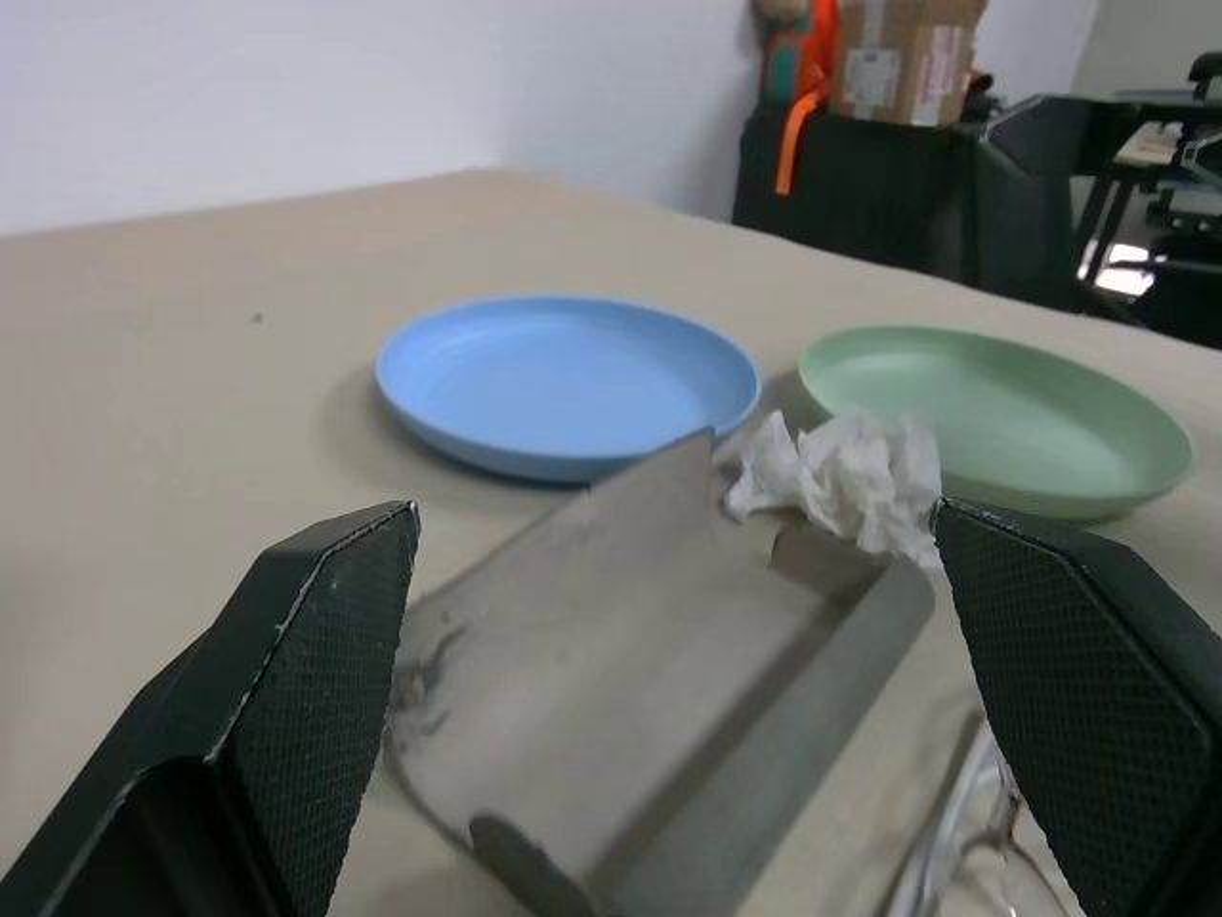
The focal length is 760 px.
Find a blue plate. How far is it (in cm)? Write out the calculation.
Location: (558, 390)
Endpoints: (378, 382), (757, 398)
Size in pixels = sqrt((757 - 378)^2 + (398 - 382)^2) = 379 px
Real size ≈ 18.1 cm
Depth = focal length * real size / size in pixels = 760 * 18.1 / 379 = 36.3 cm
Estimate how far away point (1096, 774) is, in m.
0.07
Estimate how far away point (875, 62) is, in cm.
113.0
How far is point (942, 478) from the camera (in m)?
0.33
